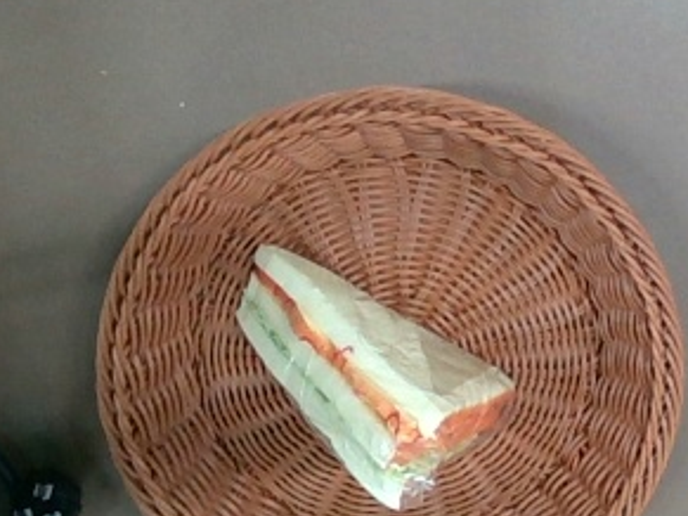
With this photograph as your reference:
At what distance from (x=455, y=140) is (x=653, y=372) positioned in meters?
0.155

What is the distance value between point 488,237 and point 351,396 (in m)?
0.123

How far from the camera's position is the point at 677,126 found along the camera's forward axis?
0.475m

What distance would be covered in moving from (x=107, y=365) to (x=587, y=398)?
0.829ft

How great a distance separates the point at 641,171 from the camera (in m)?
0.482

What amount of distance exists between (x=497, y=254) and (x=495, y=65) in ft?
0.331

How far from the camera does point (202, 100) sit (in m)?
0.505

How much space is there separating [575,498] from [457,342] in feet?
0.355

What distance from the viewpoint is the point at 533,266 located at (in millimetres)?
487

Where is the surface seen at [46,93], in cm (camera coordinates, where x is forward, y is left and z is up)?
(51.4, 15.3, 8.7)

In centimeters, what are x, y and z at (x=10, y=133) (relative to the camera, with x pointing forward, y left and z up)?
(52.1, 17.3, 6.6)

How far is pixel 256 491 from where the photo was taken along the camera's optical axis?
0.535m

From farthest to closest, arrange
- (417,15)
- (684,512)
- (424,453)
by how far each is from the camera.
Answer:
(684,512), (417,15), (424,453)

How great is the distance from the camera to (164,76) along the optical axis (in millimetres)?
505

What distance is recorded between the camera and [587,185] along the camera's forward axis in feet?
1.430

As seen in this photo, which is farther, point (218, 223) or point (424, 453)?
point (218, 223)

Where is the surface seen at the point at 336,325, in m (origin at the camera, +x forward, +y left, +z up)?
(0.437, 0.002, -0.031)

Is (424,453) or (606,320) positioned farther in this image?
(606,320)

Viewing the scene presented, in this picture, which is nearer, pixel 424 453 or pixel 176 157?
pixel 424 453

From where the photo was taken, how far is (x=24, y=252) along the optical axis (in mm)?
532

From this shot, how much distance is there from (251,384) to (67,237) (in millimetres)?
127

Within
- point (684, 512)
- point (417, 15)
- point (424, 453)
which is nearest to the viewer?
point (424, 453)

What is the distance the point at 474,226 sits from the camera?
487 mm
